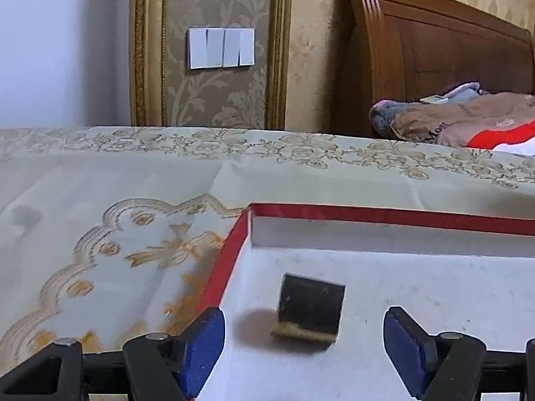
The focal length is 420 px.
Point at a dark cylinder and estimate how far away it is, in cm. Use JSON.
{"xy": [309, 311], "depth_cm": 21.3}
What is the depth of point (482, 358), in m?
0.088
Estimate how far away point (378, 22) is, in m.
1.138
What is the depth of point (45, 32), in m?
0.671
